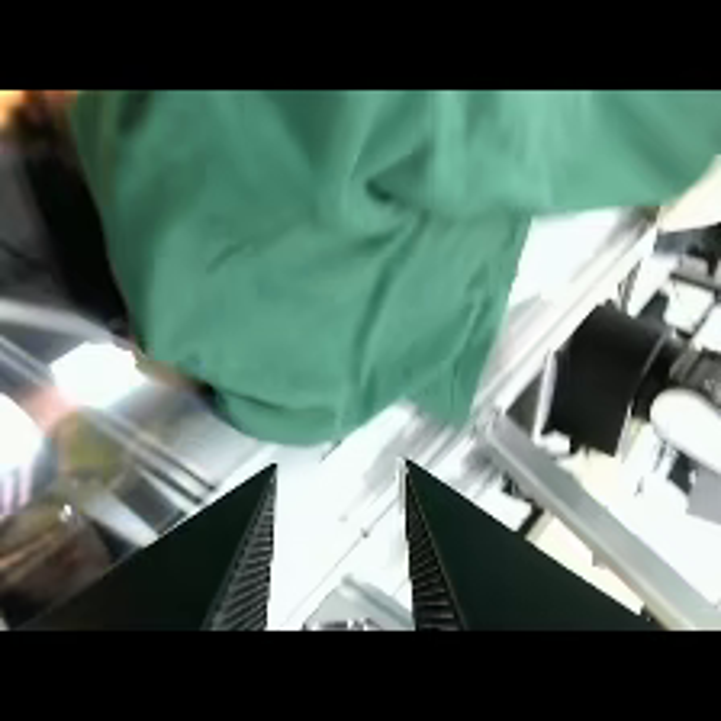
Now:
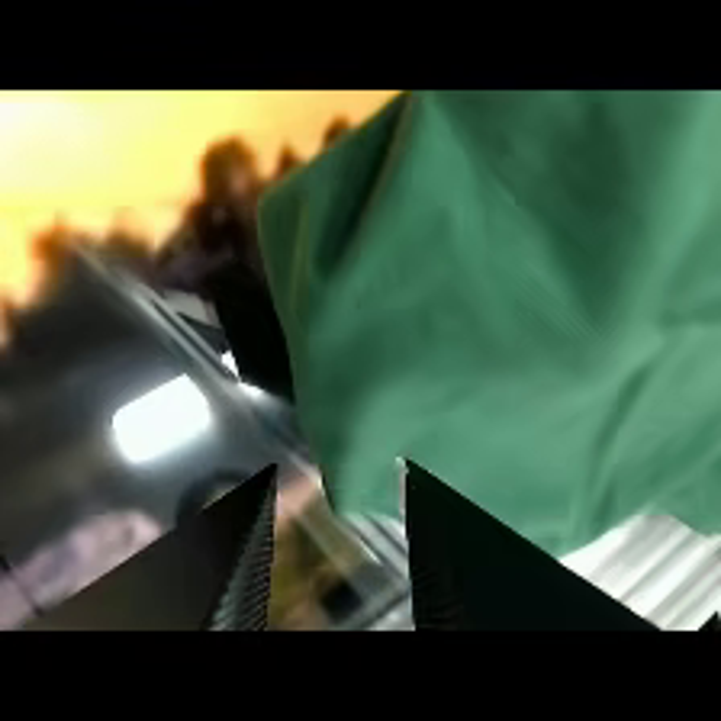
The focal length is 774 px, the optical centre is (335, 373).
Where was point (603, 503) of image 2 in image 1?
[371, 398]
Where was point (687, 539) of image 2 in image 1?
[447, 443]
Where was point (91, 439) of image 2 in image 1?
out of view
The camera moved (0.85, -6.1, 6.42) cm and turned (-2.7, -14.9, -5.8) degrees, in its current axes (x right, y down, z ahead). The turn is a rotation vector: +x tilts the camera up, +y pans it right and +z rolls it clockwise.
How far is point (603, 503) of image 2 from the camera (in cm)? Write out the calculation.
In image 1: (371, 398)
Lens distortion: small
Without the rotation = (371, 398) rotated by (2.7, 14.9, 5.8) degrees = (579, 376)
Disparity in y = 376 − 503 = -127 px
Pixels from centre = 376 − 373 = 3 px
Depth = (focal length × move down − pixels from centre × move ahead) ÷ disparity = (774 × (-6.1) − 3 × 6.42) ÷ (-127) = (-4721.4 − 19.26) ÷ (-127) = -4740.66 ÷ (-127) = 37.3 cm
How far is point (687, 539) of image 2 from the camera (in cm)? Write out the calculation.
In image 1: (447, 443)
Lens distortion: small
Without the rotation = (447, 443) rotated by (2.7, 14.9, 5.8) degrees = (658, 432)
Disparity in y = 432 − 539 = -107 px
Pixels from centre = 432 − 373 = 59 px
Depth = (focal length × move down − pixels from centre × move ahead) ÷ disparity = (774 × (-6.1) − 59 × 6.42) ÷ (-107) = (-4721.4 − 378.78) ÷ (-107) = -5100.18 ÷ (-107) = 47.7 cm
